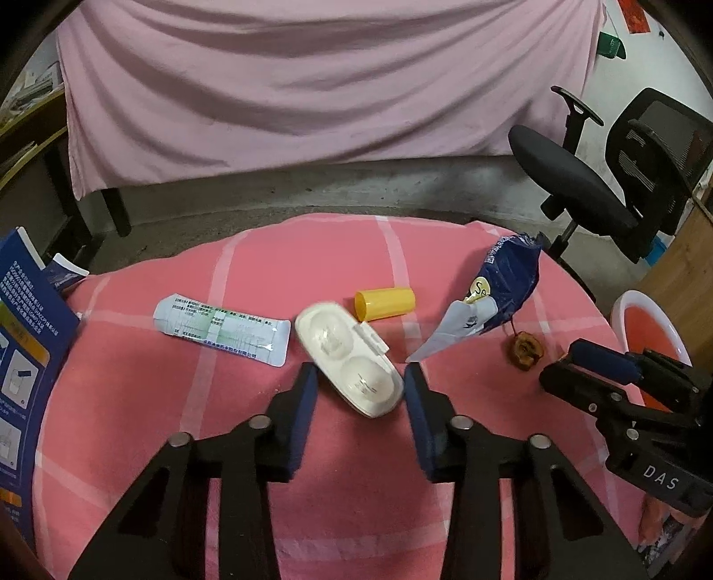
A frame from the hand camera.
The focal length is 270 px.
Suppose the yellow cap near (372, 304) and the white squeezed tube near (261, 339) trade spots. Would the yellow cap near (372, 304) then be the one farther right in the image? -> no
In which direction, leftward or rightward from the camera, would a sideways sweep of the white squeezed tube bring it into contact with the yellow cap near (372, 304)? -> rightward
